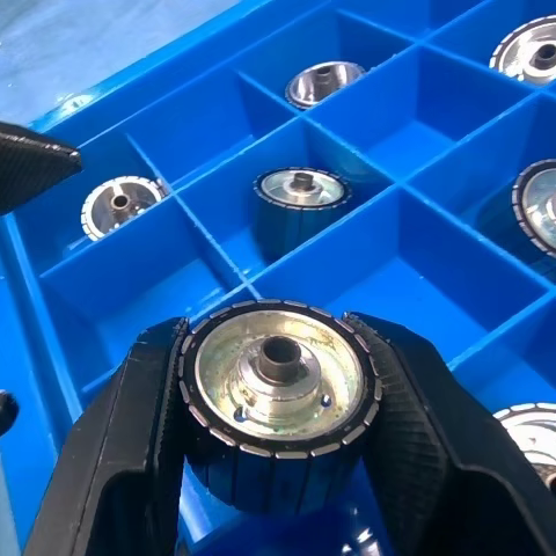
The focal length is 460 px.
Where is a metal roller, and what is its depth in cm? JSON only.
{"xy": [280, 387], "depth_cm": 7.5}
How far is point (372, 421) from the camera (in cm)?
7.2
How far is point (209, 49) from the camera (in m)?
0.187
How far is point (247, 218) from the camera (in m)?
0.185
